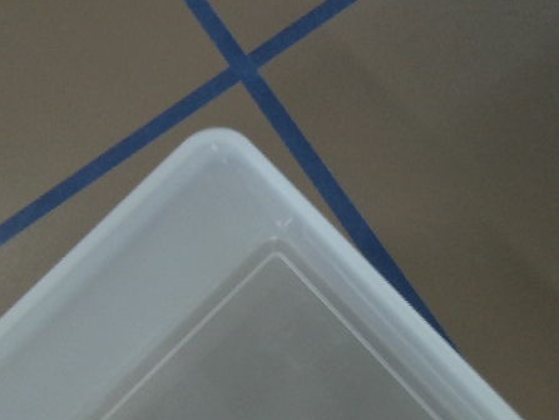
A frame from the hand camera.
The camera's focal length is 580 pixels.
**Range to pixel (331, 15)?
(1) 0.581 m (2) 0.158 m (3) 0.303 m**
3

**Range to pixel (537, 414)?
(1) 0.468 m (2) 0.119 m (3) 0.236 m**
3

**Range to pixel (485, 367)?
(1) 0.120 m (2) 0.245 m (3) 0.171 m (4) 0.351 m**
2

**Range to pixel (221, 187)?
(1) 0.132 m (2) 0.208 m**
2

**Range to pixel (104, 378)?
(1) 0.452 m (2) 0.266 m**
2

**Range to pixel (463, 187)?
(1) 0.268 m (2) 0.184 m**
1

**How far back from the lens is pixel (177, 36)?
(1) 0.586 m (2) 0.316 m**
2

